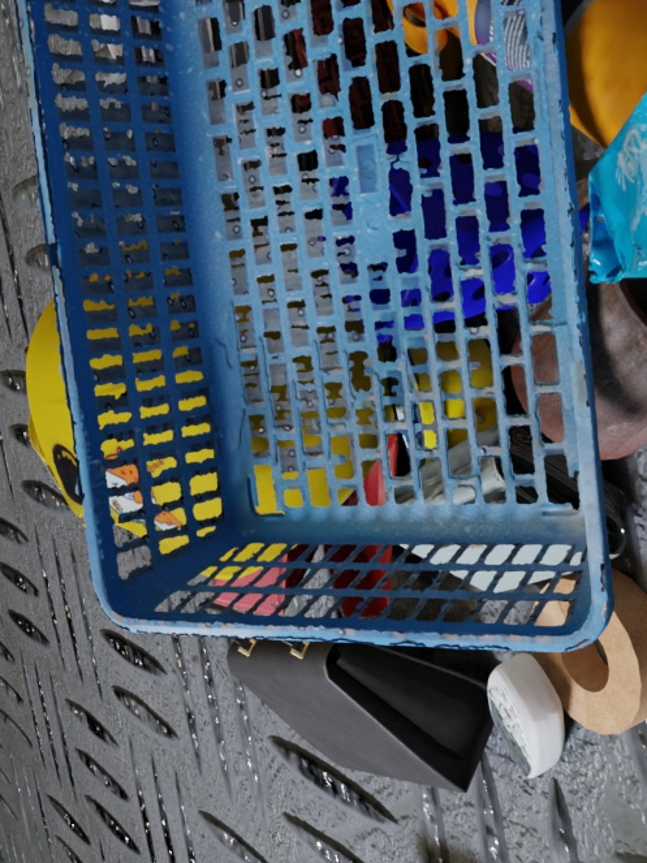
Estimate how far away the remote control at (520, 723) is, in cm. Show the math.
Edge pixels: (497, 665), (557, 762)
Actual span across the view ≈ 7.2 cm
Span in the image = √((557 - 497)² + (762 - 665)²) = 114 px
Focal length ≈ 1190 px
Depth = focal length · actual span / span in the image = 1190 · 7.2 / 114 = 75.2 cm
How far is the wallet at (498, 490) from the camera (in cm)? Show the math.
Edge pixels: (409, 550), (625, 528)
Actual span across the view ≈ 12.6 cm
Span in the image = √((625 - 409)² + (550 - 528)²) = 217 px
Depth = focal length · actual span / span in the image = 1190 · 12.6 / 217 = 69.1 cm
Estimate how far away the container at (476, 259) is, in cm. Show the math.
Edge pixels: (480, 132), (478, 326)
Actual span across the view ≈ 10.7 cm
Span in the image = √((480 - 478)² + (326 - 132)²) = 194 px
Depth = focal length · actual span / span in the image = 1190 · 10.7 / 194 = 65.6 cm
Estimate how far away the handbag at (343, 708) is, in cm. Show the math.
Edge pixels: (230, 670), (492, 726)
Actual span across the view ≈ 18.9 cm
Span in the image = √((492 - 230)² + (726 - 670)²) = 268 px
Depth = focal length · actual span / span in the image = 1190 · 18.9 / 268 = 83.9 cm
